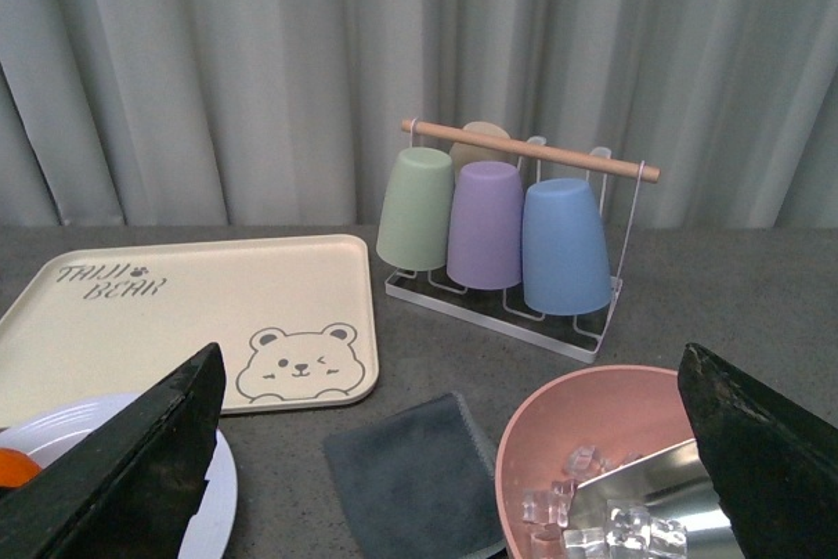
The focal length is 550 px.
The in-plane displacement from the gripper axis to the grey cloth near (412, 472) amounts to 0.3 cm right and 28.5 cm down.
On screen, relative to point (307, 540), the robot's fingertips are higher.
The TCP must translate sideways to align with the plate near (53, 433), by 27.7 cm left.
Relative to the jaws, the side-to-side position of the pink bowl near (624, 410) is 14.9 cm right.
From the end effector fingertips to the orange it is 38.2 cm.
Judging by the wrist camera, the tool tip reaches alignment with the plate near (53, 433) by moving down.
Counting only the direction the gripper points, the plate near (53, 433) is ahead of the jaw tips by 21.4 cm.
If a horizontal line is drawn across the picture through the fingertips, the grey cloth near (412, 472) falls below it.
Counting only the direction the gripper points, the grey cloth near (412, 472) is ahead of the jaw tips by 18.6 cm.
